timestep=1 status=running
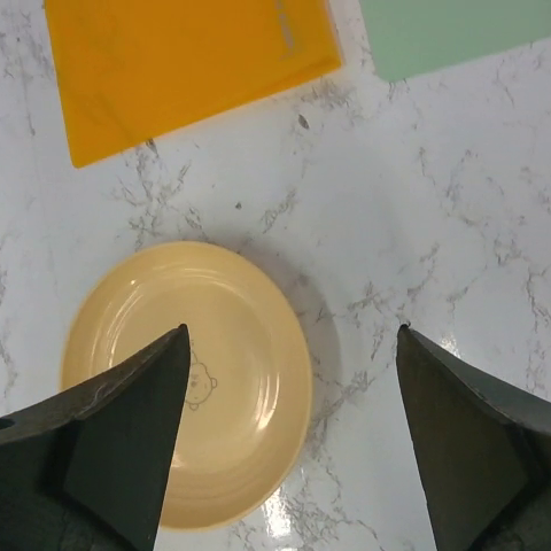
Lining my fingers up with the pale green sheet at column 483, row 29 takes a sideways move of 13.6cm right.
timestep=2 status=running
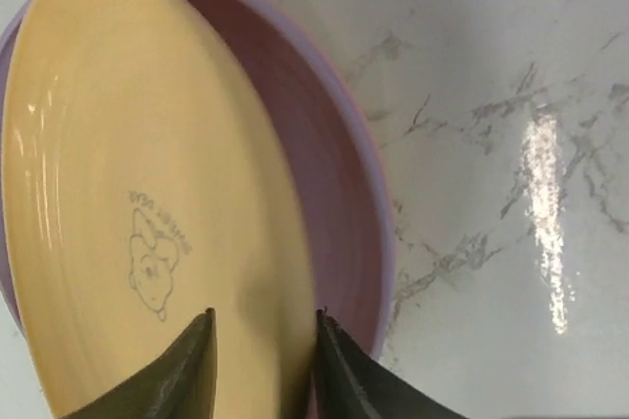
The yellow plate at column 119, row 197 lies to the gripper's left.
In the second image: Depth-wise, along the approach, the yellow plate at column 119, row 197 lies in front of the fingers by 7.3cm.
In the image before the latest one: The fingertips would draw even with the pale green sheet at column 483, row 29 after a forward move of 25.7cm.
